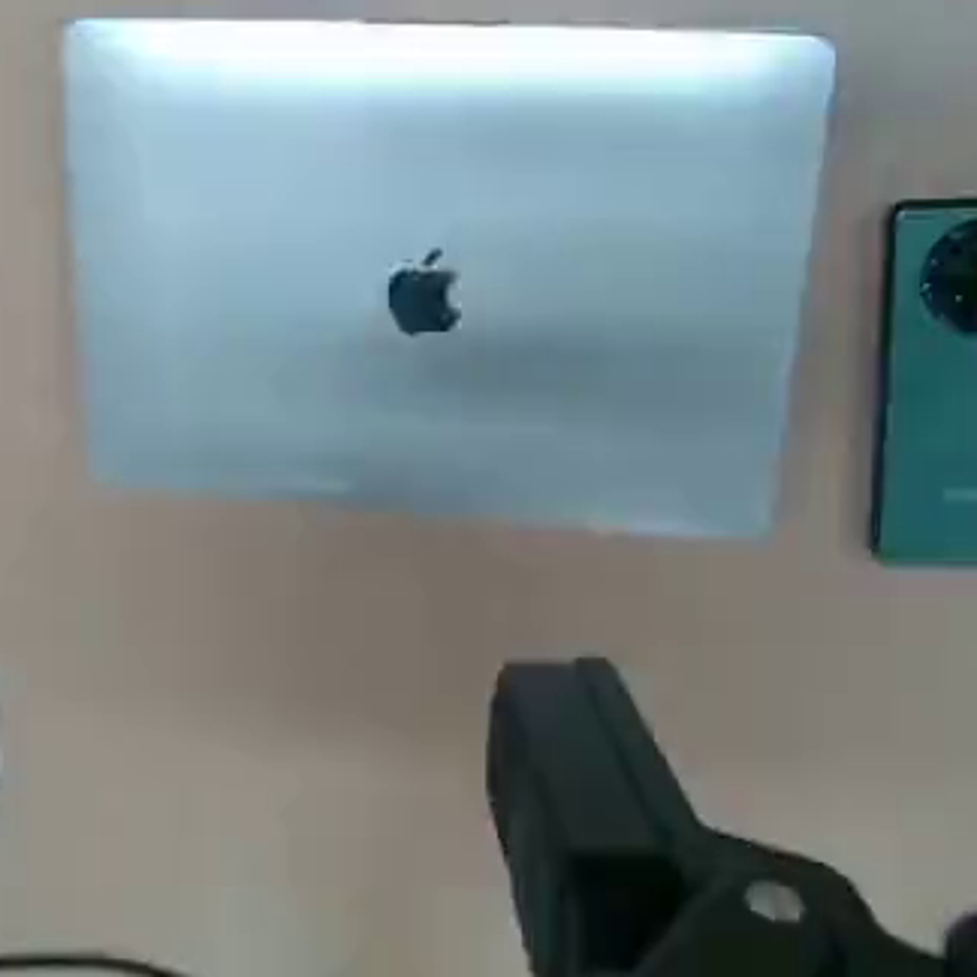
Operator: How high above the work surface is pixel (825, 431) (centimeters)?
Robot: 0.0 cm
